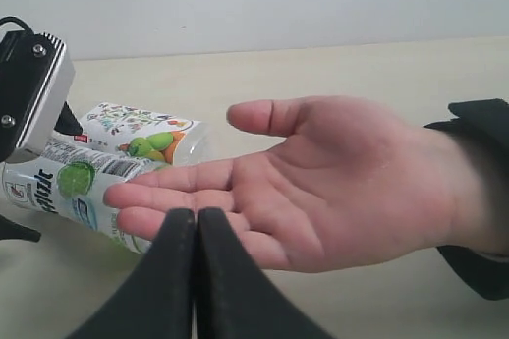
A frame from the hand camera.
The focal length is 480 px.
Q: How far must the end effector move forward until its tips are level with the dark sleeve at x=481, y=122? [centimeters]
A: Around 9.5 cm forward.
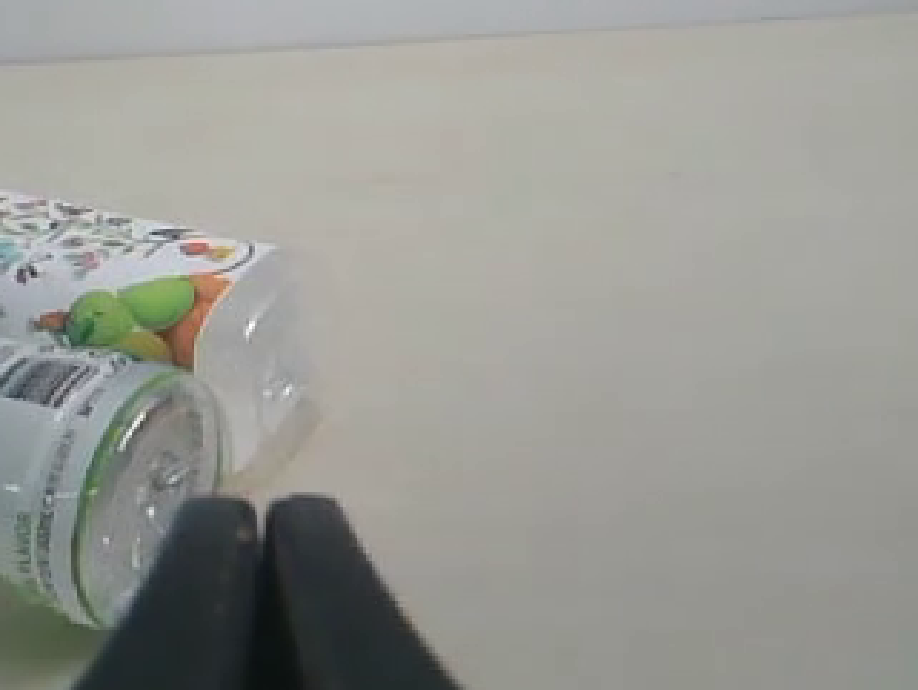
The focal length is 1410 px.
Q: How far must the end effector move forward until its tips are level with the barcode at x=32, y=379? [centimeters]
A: Around 20.6 cm forward.
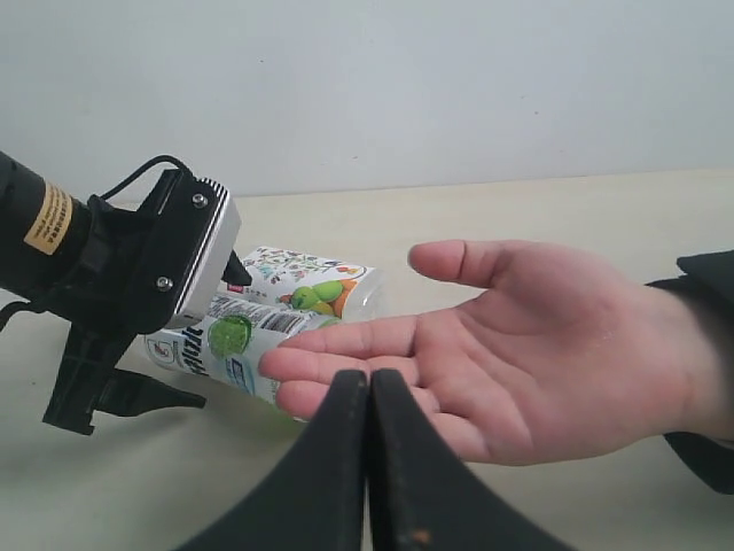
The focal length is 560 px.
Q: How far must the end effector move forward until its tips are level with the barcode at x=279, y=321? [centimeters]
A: Around 20.6 cm forward.
